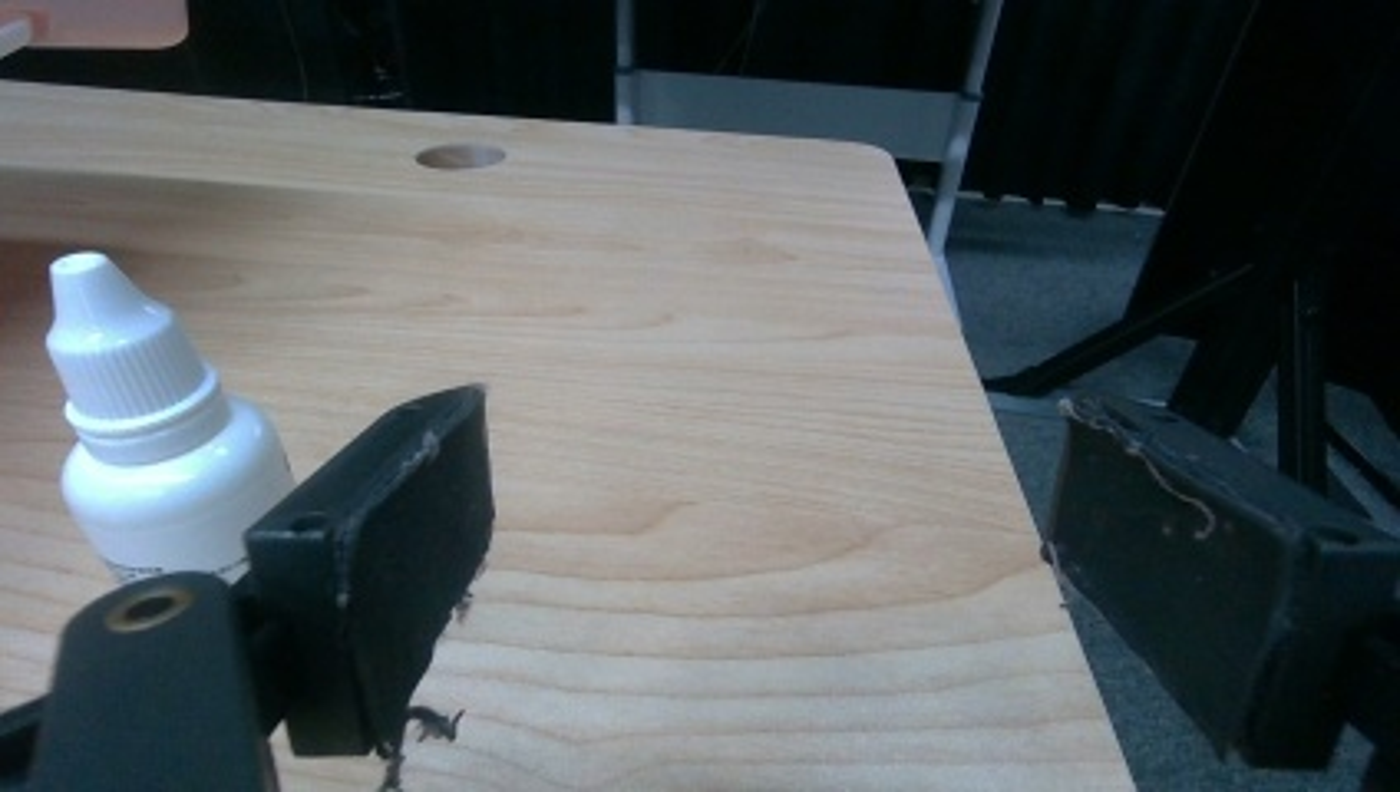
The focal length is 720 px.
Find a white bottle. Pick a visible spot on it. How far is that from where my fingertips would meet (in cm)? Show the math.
Where the fingertips would meet: pixel (755, 437), depth ≈ 11.2 cm
White bottle: pixel (176, 473), depth ≈ 11.3 cm
Forward = object depth - fingertip depth = 11.3 - 11.2 = 0.1 cm
Right of the fingertips ≈ -9.2 cm
Down from the fingertips ≈ 0.6 cm
Distance = sqrt(forward^2 + right^2 + down^2) = sqrt(0.1^2 + (-9.2)^2 + 0.6^2) = 9.2 cm
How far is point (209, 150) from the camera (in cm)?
39.8
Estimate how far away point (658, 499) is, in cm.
18.9
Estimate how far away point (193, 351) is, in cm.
11.6
